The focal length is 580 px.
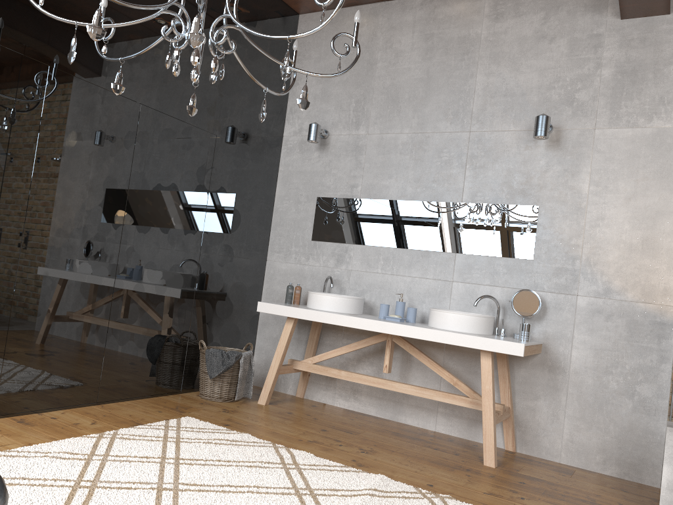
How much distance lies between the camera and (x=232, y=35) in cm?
459

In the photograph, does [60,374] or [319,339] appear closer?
[60,374]

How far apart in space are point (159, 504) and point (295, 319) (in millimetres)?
2184

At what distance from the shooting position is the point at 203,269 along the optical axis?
4523 millimetres

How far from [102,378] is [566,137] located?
11.5 feet

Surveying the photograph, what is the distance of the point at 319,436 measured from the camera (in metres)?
3.72

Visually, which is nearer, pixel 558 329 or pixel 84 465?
pixel 84 465

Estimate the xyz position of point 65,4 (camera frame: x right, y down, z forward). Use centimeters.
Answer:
(-157, -143, 337)

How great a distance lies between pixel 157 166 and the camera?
13.3ft

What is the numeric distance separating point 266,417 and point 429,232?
1.81 meters

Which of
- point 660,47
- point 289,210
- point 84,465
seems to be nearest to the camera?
point 84,465

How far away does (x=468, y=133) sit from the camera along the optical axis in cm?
437

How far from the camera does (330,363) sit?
476cm

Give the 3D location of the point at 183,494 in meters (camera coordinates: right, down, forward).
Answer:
(-0.65, 1.03, 2.49)

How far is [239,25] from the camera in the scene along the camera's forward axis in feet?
8.30

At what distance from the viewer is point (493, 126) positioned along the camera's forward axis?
4.29 m

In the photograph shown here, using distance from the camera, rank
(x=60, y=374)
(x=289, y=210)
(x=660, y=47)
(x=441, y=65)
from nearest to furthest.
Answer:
(x=60, y=374) → (x=660, y=47) → (x=441, y=65) → (x=289, y=210)

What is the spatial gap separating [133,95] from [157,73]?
0.89 feet

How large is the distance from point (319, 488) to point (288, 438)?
2.81 ft

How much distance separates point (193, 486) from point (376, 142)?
307cm

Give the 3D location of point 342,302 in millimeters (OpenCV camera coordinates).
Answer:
(46, 370, 4293)

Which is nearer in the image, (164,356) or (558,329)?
(558,329)

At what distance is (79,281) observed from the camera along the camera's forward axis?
3597 millimetres
